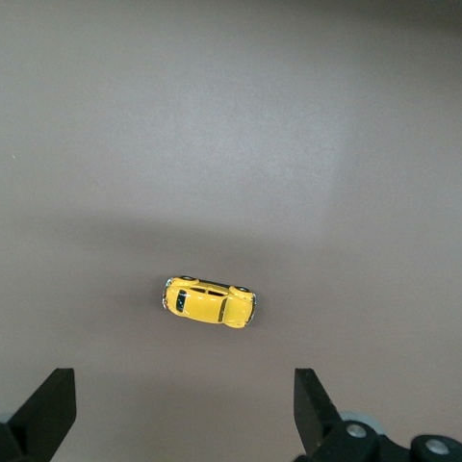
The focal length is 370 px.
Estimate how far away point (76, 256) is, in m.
0.459
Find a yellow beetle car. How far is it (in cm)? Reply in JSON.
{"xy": [208, 302], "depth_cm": 42.7}
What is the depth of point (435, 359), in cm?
47.7
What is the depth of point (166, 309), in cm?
46.8
